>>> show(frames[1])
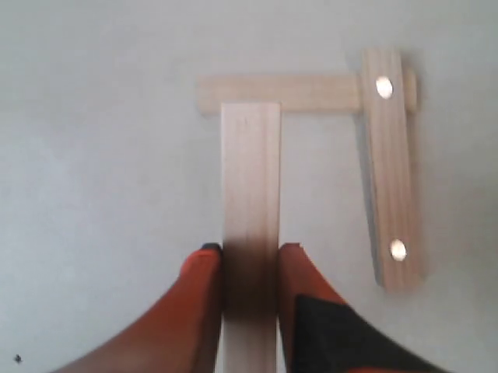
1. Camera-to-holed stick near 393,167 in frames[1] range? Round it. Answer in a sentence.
Seen from the camera, the holed stick near 393,167 in frames[1] lies at a depth of 18 centimetres.
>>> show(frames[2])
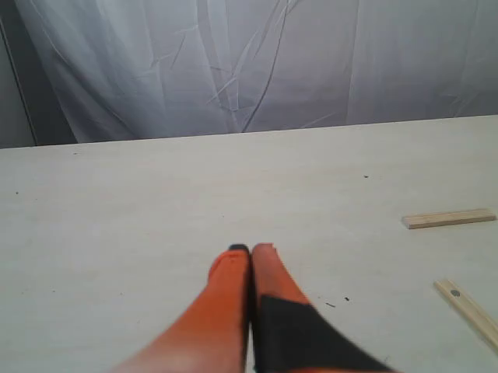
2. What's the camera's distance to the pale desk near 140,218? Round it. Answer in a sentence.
The depth of the pale desk near 140,218 is 47 centimetres.
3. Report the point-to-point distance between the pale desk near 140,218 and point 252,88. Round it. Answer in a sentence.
The straight-line distance between the pale desk near 140,218 and point 252,88 is 45 centimetres.
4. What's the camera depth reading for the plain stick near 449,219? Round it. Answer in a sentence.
Looking through the camera, the plain stick near 449,219 is about 45 centimetres away.
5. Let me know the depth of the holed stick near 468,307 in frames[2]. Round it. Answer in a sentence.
The range from the camera to the holed stick near 468,307 in frames[2] is 34 centimetres.
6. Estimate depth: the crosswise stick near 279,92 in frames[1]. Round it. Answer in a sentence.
The camera sees the crosswise stick near 279,92 in frames[1] at a depth of 19 centimetres.
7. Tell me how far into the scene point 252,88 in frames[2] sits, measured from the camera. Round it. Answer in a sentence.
The depth at point 252,88 in frames[2] is 82 centimetres.
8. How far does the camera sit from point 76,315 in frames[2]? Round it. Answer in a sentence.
Measured from the camera, point 76,315 in frames[2] is 34 centimetres away.
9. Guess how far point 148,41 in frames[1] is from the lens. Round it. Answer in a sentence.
The z-distance from the camera to point 148,41 in frames[1] is 20 centimetres.
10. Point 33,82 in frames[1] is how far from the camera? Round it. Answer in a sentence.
The estimated depth of point 33,82 in frames[1] from the camera is 20 centimetres.
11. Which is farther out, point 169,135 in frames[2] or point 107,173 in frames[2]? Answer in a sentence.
Between point 169,135 in frames[2] and point 107,173 in frames[2], the one lying at greater depth is point 169,135 in frames[2].
